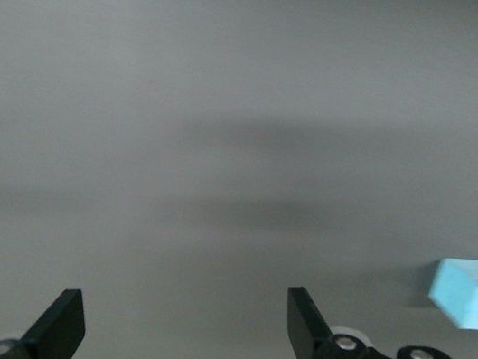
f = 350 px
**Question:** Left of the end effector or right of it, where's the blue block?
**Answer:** right

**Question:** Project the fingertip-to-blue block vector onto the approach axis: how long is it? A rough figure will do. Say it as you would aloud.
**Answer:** twenty-three centimetres

